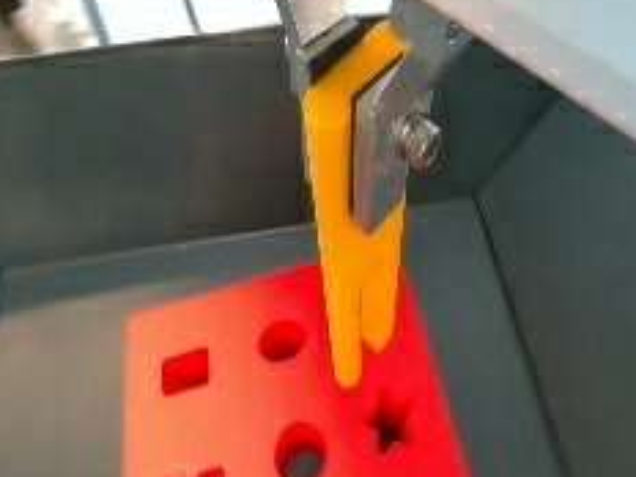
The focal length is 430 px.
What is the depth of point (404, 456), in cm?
29.7
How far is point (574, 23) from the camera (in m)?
0.063
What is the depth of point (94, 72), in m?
0.341
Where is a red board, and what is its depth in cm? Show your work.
Location: (234, 404)
Edges: (124, 441), (456, 441)
Apparent size = 456 − 124 = 332 px
Physical size ≈ 23.5 cm
Distance from the camera = focal length × physical size ÷ apparent size = 430 × 23.5 ÷ 332 = 30.4 cm
